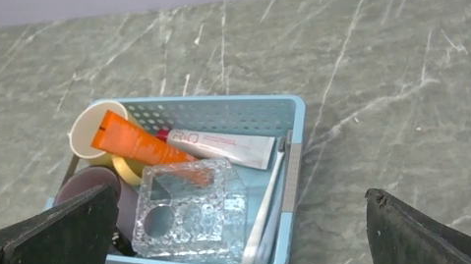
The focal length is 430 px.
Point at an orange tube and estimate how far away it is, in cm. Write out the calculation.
Position in the image: (135, 140)
Edges: (99, 127), (171, 163)
Apparent span = sqrt((171 - 99)^2 + (163 - 127)^2) = 80 px
Actual span ≈ 9.2 cm
Depth = focal length * actual span / apparent span = 430 * 9.2 / 80 = 49.4 cm
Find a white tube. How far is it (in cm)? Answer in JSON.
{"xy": [223, 145], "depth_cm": 55.8}
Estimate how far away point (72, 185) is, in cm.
50.7
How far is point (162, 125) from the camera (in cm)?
58.7
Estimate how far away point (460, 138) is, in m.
0.51
